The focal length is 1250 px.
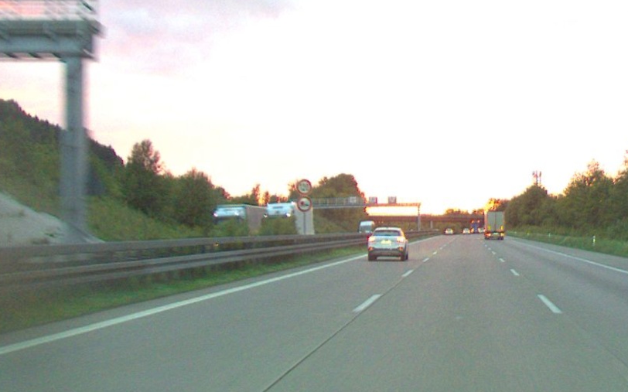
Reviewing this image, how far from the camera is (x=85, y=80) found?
95.3 ft

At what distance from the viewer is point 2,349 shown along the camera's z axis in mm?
16517

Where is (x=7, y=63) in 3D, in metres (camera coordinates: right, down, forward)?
(-6.87, -2.87, 29.71)

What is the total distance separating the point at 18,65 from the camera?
29830mm

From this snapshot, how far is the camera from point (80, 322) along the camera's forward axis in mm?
21235

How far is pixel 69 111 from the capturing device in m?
28.8

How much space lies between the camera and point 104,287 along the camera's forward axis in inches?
1086

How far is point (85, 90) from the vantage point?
1143 inches

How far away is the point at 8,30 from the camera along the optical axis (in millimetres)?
28953

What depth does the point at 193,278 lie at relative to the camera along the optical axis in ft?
116

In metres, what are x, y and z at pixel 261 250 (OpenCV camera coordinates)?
(-1.97, 2.00, 48.77)
